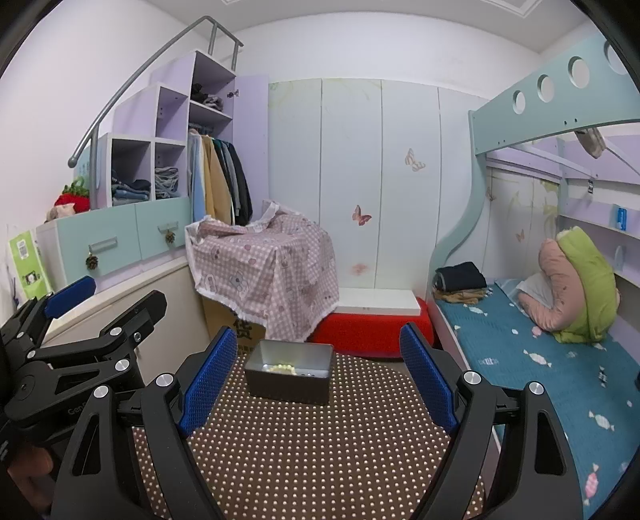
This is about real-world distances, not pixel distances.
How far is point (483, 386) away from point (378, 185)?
1599 millimetres

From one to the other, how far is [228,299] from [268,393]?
0.716 m

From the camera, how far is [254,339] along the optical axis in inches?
44.14

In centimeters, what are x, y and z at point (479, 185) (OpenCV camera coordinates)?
(110.0, -54.3, 133.5)

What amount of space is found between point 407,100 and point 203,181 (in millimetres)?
1379

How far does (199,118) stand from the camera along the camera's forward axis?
125.6 cm

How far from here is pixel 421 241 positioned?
1.563 meters

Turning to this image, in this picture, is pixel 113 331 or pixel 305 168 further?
pixel 305 168

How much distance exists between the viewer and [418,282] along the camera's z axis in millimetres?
1650

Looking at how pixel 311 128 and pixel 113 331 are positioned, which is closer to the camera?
pixel 113 331

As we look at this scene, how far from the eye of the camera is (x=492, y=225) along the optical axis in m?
1.405

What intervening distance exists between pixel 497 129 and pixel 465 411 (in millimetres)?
1497

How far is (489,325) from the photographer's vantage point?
104.8 centimetres

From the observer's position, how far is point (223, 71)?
1.220 m

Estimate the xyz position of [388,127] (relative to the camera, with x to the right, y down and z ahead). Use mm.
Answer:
(477, -914, 1388)

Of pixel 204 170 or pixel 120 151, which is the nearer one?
pixel 120 151

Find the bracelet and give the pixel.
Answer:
(282,368)

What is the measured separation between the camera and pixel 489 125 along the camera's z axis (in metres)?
0.994
